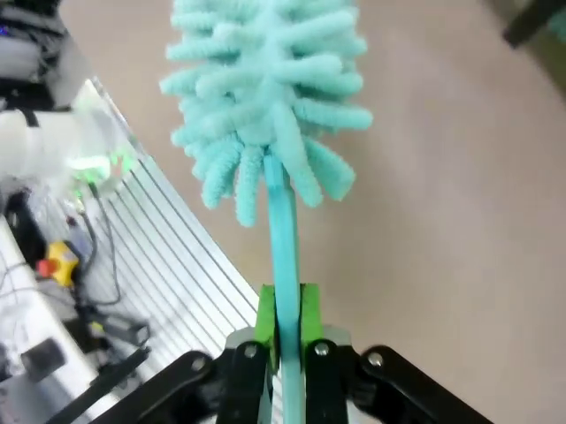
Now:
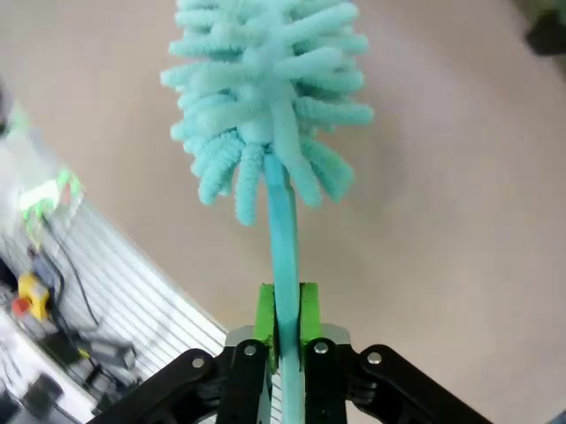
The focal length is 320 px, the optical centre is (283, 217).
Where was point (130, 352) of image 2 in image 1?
[144, 329]
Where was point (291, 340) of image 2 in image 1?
moved
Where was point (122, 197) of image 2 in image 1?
[178, 151]
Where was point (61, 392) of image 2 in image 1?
[65, 361]
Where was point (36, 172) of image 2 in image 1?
[96, 142]
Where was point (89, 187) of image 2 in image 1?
[151, 142]
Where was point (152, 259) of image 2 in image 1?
[192, 208]
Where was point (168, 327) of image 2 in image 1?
[189, 306]
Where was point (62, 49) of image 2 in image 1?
[148, 32]
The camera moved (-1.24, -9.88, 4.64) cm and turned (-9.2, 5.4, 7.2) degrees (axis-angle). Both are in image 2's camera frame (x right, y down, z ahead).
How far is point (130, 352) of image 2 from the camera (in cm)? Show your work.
In image 1: (144, 329)
Lens distortion: too large to triangulate
Depth by eye ≈ 57.4 cm
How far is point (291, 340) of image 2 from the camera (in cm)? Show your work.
In image 1: it moved, so can't triangulate
Depth by eye ≈ 12.1 cm
